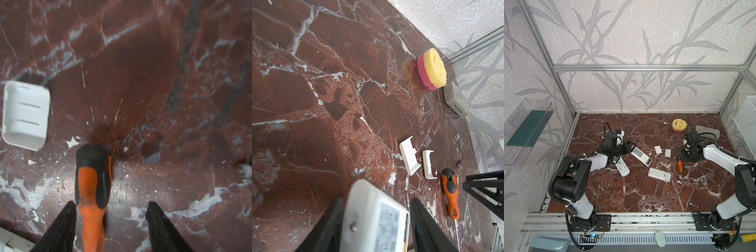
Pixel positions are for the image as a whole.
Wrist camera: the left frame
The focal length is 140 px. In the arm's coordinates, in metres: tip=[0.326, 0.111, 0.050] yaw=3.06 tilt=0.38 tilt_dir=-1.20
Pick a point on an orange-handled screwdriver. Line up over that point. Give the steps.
Orange-handled screwdriver: pixel (92, 185)
Spot straight below the gripper: (113, 187)
Offset right in the image ~ -0.015 m
Offset up in the image ~ 0.007 m
Image right, in the arm's axes = (cos(yaw), sin(yaw)) = (cos(3.06), sin(3.06)) = (-0.997, 0.082)
Image up, in the arm's axes = (-sin(yaw), cos(yaw)) = (-0.082, -0.997)
Move = offset right * image right + offset up * image up = -0.015 * (-0.997, 0.082) + 0.007 * (-0.082, -0.997) = (0.014, -0.008) m
Goal = tip + move = (0.326, 0.111) + (0.014, -0.008) = (0.340, 0.103) m
Distance to move = sqrt(0.014**2 + (-0.008)**2) = 0.016 m
Lined up before moving (within 0.02 m)? 0.016 < 0.02, so yes
